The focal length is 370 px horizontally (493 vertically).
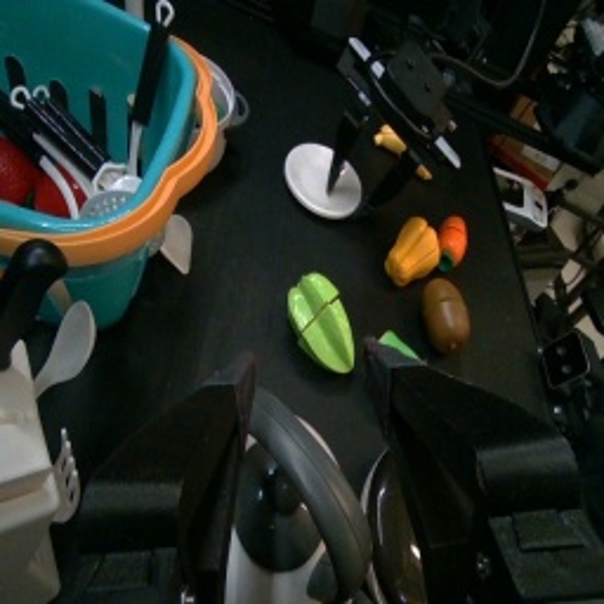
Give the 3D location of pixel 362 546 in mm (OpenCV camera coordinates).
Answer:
(26, 80, 164)

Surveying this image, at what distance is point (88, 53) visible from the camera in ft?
1.00

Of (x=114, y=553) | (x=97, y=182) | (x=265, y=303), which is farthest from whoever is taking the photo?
(x=265, y=303)

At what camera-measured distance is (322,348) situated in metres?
0.33

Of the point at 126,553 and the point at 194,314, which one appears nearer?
the point at 126,553

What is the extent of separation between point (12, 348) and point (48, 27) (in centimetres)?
24.4

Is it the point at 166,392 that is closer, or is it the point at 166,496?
the point at 166,496

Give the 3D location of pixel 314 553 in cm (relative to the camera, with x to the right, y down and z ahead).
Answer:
(0.6, 10.0, 19.8)

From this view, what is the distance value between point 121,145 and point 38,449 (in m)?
0.25

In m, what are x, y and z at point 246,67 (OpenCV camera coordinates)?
(-0.086, -0.270, 0.556)

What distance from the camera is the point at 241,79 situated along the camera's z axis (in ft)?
1.77

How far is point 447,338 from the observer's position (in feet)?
1.22

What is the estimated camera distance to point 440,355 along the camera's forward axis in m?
0.40

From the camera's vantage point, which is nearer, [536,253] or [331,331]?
[331,331]

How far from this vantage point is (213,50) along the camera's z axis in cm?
55.3

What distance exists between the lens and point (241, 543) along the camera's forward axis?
0.19 m

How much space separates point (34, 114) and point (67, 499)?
23.1cm

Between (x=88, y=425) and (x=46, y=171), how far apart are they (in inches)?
6.14

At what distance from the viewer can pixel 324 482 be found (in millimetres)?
163

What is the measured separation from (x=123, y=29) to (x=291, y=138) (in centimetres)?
24.8

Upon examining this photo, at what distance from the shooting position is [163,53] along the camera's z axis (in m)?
0.29

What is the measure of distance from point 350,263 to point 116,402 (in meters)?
0.26

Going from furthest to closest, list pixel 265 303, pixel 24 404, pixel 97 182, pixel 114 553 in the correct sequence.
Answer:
pixel 265 303
pixel 97 182
pixel 24 404
pixel 114 553
